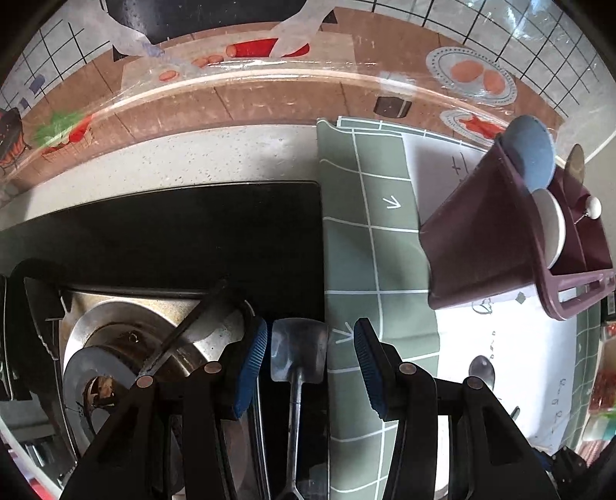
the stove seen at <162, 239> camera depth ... 151mm
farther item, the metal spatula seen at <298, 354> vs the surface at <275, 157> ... The surface at <275, 157>
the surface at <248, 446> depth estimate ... 112mm
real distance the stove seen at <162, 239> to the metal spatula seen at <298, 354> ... 126mm
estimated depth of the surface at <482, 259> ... 100mm
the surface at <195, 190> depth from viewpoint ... 164mm
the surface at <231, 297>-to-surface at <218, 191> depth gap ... 50mm
